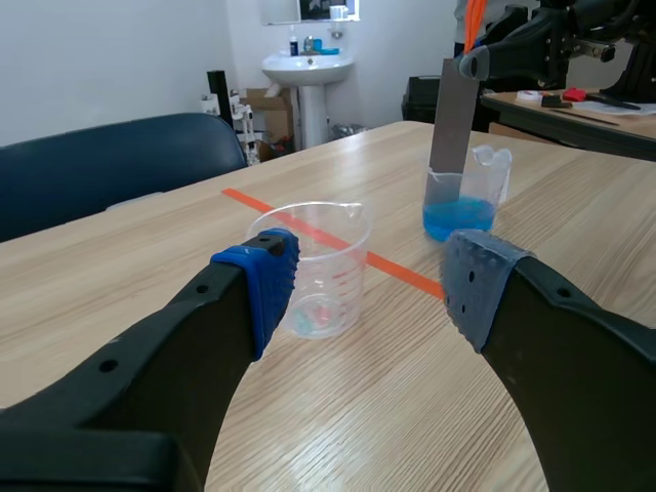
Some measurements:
(1) Work out which of the white pedestal sink at pixel (309,69) and the spot at pixel (175,180) is closer to the camera.
Solution: spot at pixel (175,180)
(2) What distance separates the spot at pixel (172,394) from the camera? Report lengths in cm. Digits only.
Solution: 8.0
(3) Which is nearer in depth, the spot at pixel (466,373) or the spot at pixel (178,105)?
Solution: spot at pixel (466,373)
(4) Measure how far the white pedestal sink at pixel (309,69) and the spot at pixel (172,394) are from each other. Report lengths in cm. Digits only.
Solution: 250.3
(5) Not the pixel distance, the real one: how far is the spot at pixel (147,30) from the spot at pixel (576,279)? Report lengths in cm. Digits only.
Solution: 228.6
(6) Which is farther from the spot the photo was taken from, the spot at pixel (35,186) or the spot at pixel (576,279)?
Solution: spot at pixel (35,186)
(7) the depth at the spot at pixel (147,30)? Report lengths in cm. Digits only.
Solution: 199.3
